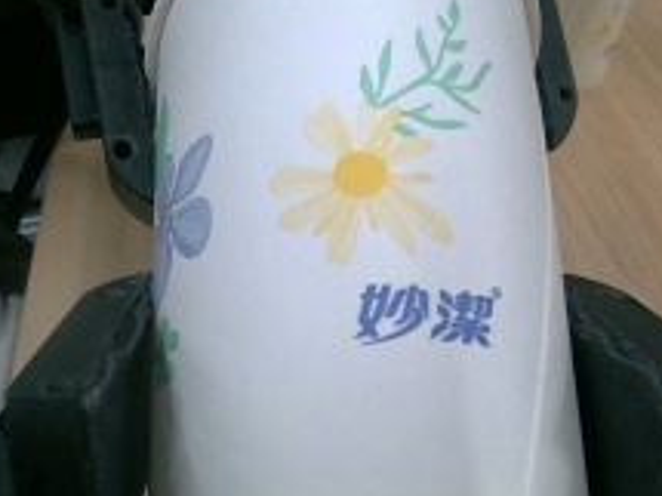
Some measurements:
The spot at column 358, row 475 to the paper cup located at column 358, row 248, how far?
1.0 in
The spot at column 269, row 328 to the spot at column 614, row 152, how far?
11.5 in
The spot at column 137, row 146 to the spot at column 478, row 100, how far?
2.5 in
The spot at column 4, row 361 to the spot at column 484, row 146, how far?
10.6 in
Can you tell how far the spot at column 4, row 361 is from the camera?
11.3 in
